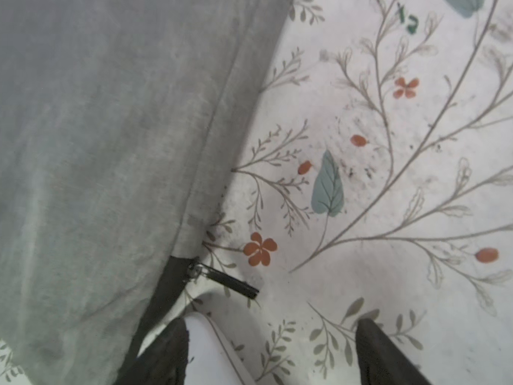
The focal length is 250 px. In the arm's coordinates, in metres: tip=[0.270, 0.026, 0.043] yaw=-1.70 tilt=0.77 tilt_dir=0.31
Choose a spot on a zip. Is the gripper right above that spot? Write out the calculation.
Zip: pixel (239, 286)
Where the gripper would land: (299, 316)
Gap right in the image ≈ -0.033 m
Gap up in the image ≈ 0.012 m
Image right, in the arm's axes = (cos(yaw), sin(yaw)) = (cos(-1.70), sin(-1.70)) = (-0.129, -0.992)
Image up, in the arm's axes = (-sin(yaw), cos(yaw)) = (0.992, -0.129)
Move = gap right × image right + gap up × image up = -0.033 × (-0.129, -0.992) + 0.012 × (0.992, -0.129) = (0.016, 0.031) m
Goal = tip + move = (0.270, 0.026) + (0.016, 0.031) = (0.286, 0.057) m
Length of the move = √(0.016² + 0.031²) = 0.035 m
Lined up (within 0.02 m)? 0.035 ≥ 0.02, so no
